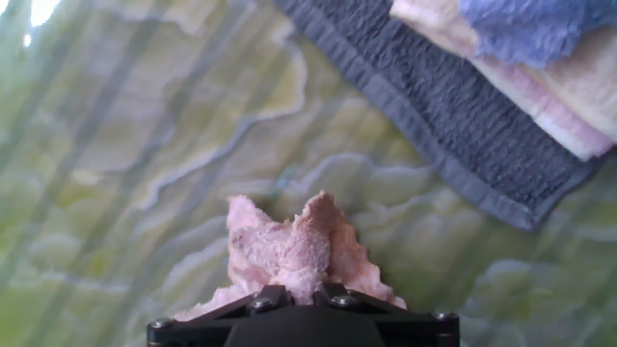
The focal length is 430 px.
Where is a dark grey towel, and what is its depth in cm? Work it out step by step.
Pixel: (497, 159)
Edges: (402, 130), (456, 57)
Apparent size = √((456 - 402)² + (130 - 57)²) = 91 px
Physical size ≈ 5.0 cm
Distance = focal length × physical size / apparent size = 430 × 5.0 / 91 = 23.6 cm
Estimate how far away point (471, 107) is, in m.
0.25
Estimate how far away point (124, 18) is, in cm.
26.7
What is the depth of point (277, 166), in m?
0.27
